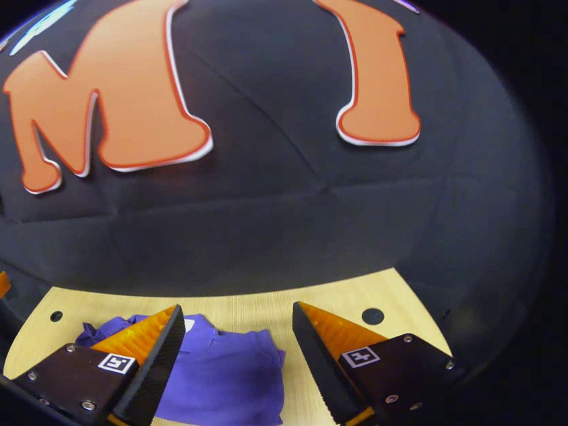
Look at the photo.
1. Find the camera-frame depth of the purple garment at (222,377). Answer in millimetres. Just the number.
262
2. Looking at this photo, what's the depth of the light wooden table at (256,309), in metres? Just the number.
0.438
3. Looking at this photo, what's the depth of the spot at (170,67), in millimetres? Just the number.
154
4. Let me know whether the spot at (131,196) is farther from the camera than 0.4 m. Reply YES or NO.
NO
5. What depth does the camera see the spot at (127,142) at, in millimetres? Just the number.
189
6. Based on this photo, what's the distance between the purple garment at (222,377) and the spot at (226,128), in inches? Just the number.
17.1
